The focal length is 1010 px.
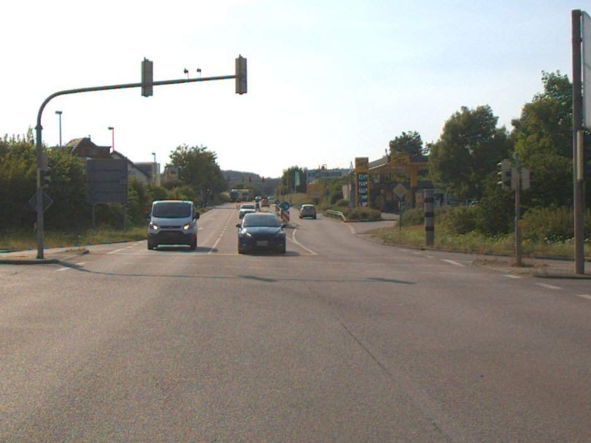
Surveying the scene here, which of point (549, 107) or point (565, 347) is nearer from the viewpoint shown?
point (565, 347)

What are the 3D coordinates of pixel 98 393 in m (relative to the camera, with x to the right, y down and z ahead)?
(-1.71, 1.42, 8.77)

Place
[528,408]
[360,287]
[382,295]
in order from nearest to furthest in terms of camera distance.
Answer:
[528,408], [382,295], [360,287]

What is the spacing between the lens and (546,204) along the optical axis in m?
45.9

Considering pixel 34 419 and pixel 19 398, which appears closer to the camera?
pixel 34 419

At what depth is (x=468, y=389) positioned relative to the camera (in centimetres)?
920

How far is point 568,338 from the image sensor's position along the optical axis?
1317cm

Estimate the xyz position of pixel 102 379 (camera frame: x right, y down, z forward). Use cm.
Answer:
(-183, 142, 951)

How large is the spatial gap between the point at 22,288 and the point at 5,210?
34.9m

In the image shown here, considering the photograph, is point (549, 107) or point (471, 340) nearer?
point (471, 340)

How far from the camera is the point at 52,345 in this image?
1207cm

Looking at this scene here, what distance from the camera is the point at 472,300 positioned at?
18826mm

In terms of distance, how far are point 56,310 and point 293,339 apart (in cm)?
514

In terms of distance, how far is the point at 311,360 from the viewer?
35.9 feet

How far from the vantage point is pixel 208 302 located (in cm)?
1807

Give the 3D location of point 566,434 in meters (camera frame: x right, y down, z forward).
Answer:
(1.93, 1.45, 7.30)

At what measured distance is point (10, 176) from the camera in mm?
53058

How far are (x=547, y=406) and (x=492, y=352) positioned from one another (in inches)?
127

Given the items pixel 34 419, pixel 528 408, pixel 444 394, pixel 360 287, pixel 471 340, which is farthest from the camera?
pixel 360 287

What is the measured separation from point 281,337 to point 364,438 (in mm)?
6022

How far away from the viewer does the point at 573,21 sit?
2550 cm

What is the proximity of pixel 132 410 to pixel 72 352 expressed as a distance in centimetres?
355

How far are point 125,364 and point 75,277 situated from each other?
1438cm
